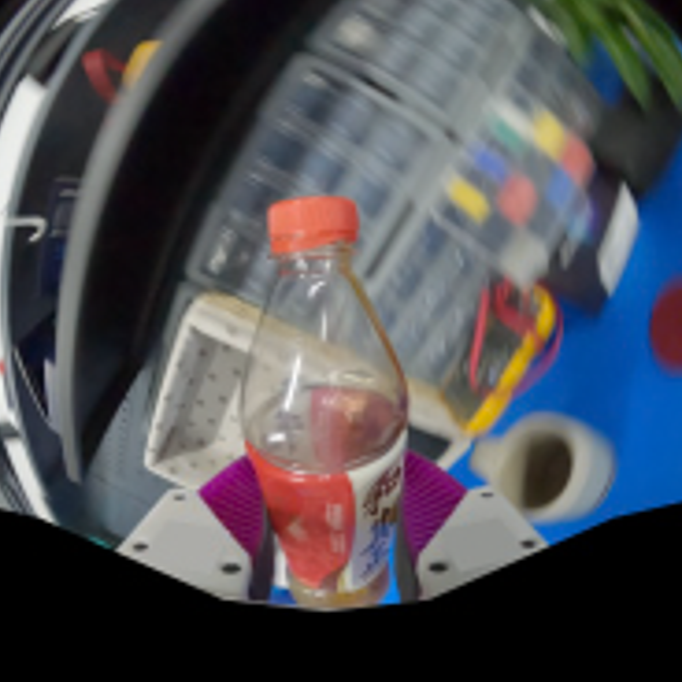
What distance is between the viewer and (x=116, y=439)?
2.164ft

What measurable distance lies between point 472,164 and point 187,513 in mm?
345

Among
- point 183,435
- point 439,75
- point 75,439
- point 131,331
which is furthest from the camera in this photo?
point 131,331

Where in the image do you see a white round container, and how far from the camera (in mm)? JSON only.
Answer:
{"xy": [539, 465], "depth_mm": 211}

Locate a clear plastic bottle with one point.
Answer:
(324, 405)

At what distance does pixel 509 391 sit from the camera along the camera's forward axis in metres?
0.319

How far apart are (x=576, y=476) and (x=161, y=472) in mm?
433

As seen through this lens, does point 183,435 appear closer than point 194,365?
No

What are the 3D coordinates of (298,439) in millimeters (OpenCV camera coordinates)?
(-12, 30, 93)

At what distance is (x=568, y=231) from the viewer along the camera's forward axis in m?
0.269

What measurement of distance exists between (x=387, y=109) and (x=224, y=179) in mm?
185

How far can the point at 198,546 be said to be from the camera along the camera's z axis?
6.9cm

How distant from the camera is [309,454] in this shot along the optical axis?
3.65 inches

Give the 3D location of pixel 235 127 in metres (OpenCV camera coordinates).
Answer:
(-0.149, -0.302, 0.370)

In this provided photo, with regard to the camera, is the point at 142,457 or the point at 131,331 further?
the point at 142,457

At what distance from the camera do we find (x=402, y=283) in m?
0.362

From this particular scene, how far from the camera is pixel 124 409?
0.614 m

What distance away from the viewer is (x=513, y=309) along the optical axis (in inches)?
12.74

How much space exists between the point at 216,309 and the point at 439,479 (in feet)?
0.792

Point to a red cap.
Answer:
(313, 227)
